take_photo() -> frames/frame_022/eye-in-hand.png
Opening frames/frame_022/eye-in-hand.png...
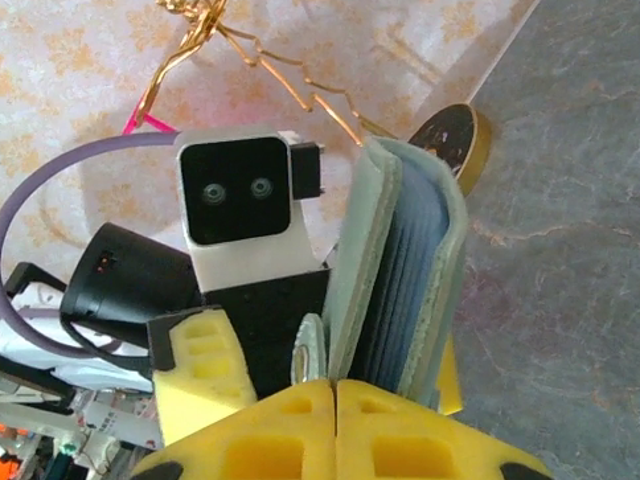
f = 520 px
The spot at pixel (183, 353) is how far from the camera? Roughly 15.3cm.
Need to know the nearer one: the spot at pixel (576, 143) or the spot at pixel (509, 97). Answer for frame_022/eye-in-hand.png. The spot at pixel (576, 143).
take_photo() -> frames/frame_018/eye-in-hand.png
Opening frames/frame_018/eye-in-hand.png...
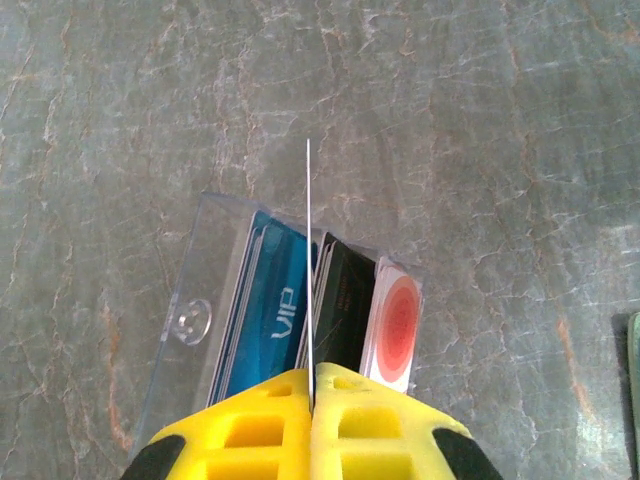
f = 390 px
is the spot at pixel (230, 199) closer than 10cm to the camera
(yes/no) No.
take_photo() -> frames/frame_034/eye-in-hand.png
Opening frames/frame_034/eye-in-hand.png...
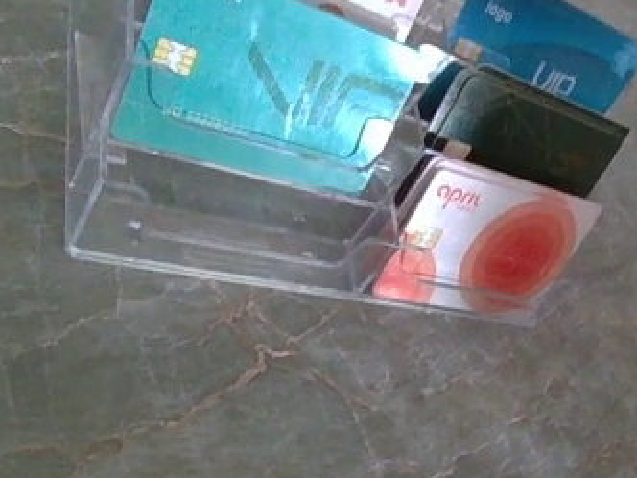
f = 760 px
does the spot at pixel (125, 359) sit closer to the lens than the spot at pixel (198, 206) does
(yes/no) Yes.
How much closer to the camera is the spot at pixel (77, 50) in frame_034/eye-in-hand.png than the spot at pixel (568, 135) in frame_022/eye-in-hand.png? 16.3cm.
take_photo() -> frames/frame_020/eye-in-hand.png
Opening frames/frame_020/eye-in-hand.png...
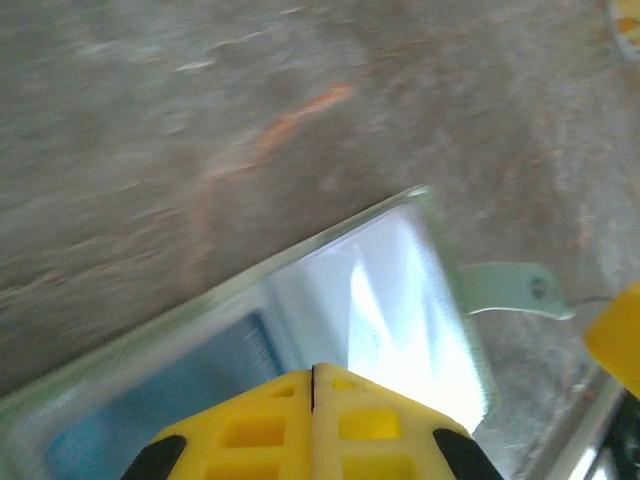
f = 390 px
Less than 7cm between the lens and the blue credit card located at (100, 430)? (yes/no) No.
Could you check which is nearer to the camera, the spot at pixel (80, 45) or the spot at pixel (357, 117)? The spot at pixel (80, 45).
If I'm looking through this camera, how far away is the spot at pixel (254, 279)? Roughly 11.6cm.
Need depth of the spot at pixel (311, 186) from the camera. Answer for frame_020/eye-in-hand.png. Roughly 13.5cm.
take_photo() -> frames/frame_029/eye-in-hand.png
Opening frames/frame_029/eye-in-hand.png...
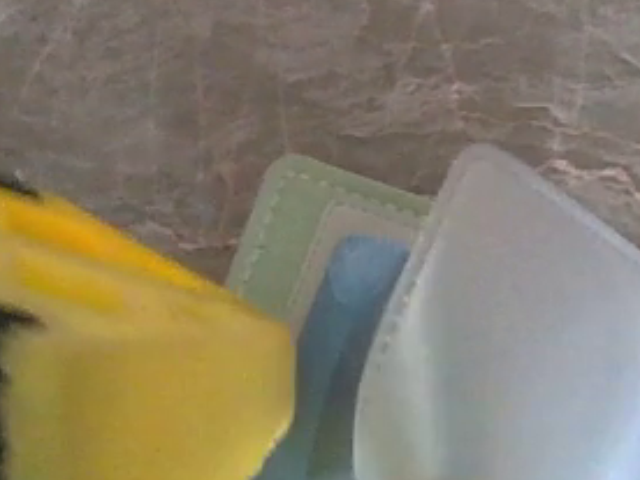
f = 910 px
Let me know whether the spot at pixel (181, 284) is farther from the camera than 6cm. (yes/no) Yes.
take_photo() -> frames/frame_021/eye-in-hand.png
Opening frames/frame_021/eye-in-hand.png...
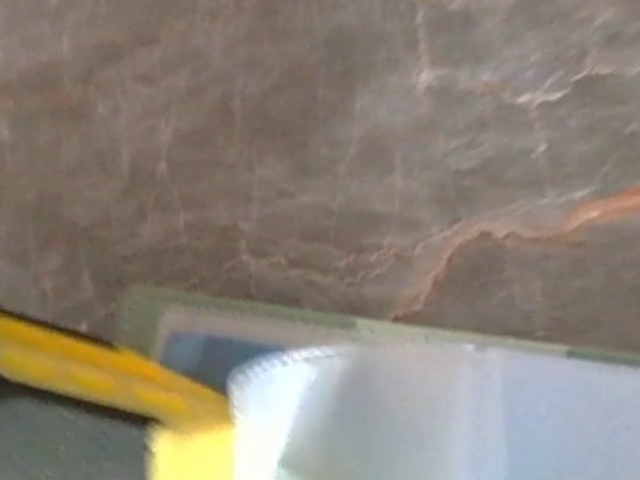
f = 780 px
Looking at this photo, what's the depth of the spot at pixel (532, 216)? Roughly 16.8cm.
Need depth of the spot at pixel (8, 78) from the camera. Roughly 24.6cm.
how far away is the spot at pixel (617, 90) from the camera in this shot Roughly 17.0cm.
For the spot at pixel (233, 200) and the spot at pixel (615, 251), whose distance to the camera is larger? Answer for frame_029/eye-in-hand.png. The spot at pixel (233, 200).
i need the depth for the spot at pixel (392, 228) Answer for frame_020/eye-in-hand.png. Roughly 15.4cm.
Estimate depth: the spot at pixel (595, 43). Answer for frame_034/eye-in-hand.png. Roughly 27.9cm.
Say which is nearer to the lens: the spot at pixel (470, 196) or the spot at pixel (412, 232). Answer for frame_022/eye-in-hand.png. The spot at pixel (412, 232).
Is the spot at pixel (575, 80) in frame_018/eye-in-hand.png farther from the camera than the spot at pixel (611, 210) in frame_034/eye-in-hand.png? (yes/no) No.
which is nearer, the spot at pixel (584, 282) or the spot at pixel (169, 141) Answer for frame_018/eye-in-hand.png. The spot at pixel (584, 282).
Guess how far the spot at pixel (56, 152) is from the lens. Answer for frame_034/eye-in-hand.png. Roughly 24.3cm.
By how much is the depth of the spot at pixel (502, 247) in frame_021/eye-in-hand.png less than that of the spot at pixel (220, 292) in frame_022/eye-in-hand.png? 3.0cm.
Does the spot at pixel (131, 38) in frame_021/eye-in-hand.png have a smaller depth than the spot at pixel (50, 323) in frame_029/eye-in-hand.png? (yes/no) No.
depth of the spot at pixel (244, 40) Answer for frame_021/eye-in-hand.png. Roughly 21.4cm.
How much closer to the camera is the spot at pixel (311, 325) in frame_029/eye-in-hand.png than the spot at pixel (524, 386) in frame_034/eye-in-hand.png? 15.4cm.
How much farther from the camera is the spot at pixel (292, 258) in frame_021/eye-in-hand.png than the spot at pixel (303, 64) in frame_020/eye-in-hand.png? 4.5cm.
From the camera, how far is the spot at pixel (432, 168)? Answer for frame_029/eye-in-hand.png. Roughly 14.9cm.
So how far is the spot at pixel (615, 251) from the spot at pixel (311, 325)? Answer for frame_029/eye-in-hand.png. Roughly 5.1cm.
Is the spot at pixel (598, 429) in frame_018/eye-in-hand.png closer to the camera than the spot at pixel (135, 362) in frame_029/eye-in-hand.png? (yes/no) No.
